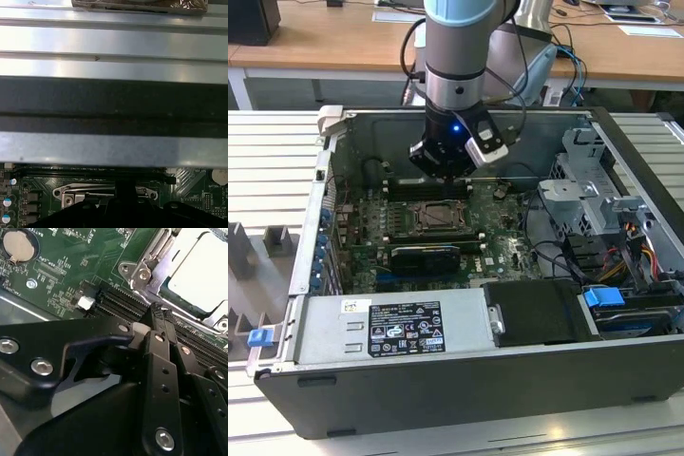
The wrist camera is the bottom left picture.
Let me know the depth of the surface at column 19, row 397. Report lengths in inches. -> It's about 3in away.
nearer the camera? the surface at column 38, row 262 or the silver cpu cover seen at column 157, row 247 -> Closer: the silver cpu cover seen at column 157, row 247
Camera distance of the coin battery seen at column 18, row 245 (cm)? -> Roughly 16cm from the viewpoint.
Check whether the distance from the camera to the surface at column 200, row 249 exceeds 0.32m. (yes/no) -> no
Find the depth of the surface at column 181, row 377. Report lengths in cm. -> Looks like 10cm.
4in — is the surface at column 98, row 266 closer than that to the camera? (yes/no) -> no
